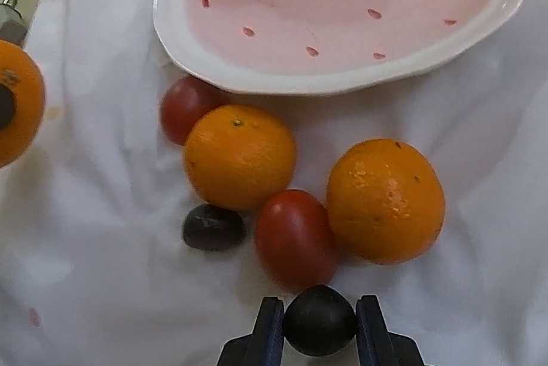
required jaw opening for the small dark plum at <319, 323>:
2.4 cm.
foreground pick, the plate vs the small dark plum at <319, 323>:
The small dark plum.
